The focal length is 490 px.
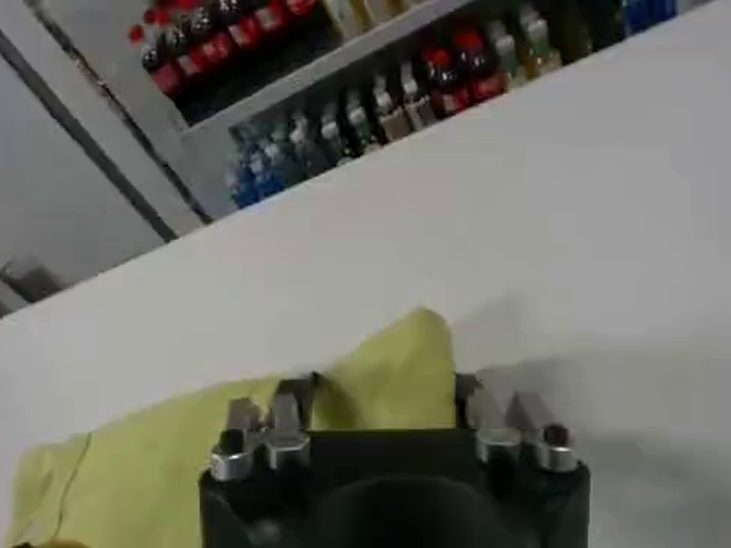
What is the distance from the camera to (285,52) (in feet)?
3.57

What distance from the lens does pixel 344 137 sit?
119.9 centimetres

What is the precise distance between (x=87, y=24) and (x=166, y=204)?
1009mm

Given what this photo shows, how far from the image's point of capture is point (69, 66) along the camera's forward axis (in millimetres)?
1688

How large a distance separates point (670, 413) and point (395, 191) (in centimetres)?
27.7

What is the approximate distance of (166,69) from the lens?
1101mm

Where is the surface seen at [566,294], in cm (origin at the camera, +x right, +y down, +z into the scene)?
(10.8, 1.1, 26.1)

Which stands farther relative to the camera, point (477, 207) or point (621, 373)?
point (477, 207)

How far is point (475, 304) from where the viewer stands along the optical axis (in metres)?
0.28

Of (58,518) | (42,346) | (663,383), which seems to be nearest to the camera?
(663,383)

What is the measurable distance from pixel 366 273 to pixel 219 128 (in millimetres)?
920

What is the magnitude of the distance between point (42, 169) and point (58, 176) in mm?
63

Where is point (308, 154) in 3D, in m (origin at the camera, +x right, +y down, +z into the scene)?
(-0.141, -0.297, 1.213)

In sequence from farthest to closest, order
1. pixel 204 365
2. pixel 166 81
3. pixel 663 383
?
1. pixel 166 81
2. pixel 204 365
3. pixel 663 383

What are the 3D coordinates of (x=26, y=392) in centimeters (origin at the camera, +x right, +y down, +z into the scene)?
(-31.2, 10.9, 43.9)

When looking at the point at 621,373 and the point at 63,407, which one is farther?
the point at 63,407

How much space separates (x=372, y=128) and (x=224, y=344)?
0.93m

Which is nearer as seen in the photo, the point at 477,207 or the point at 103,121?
the point at 477,207

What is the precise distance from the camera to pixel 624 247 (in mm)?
268

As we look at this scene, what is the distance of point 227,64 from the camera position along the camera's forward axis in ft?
3.58

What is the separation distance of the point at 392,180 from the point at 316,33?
785 mm

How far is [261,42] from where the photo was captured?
106.1 cm

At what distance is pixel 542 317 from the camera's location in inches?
10.05
